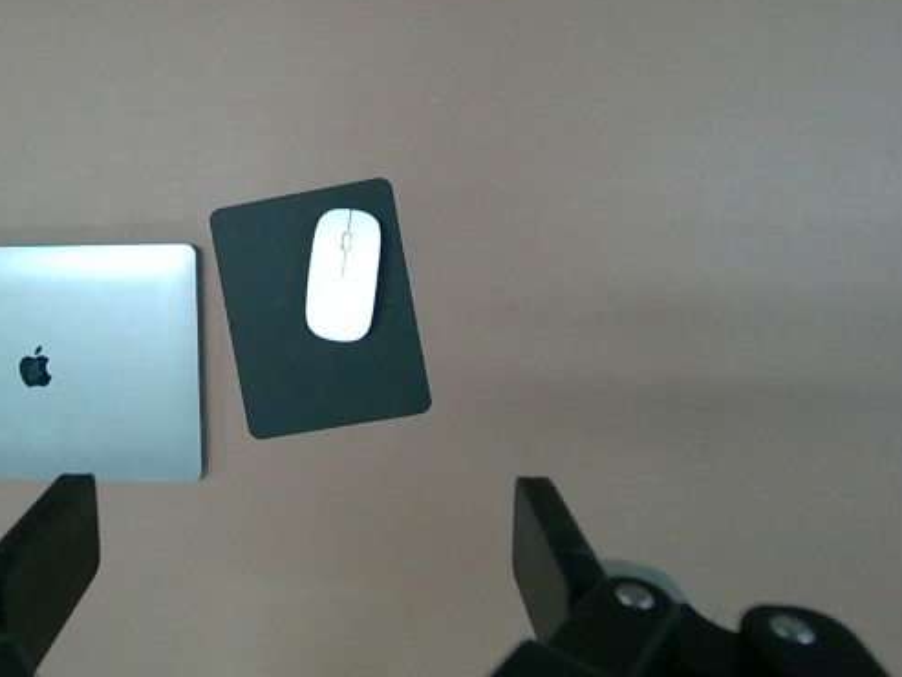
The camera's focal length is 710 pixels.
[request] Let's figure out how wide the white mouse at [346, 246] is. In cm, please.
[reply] 6 cm
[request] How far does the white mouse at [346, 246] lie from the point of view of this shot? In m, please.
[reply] 0.60 m
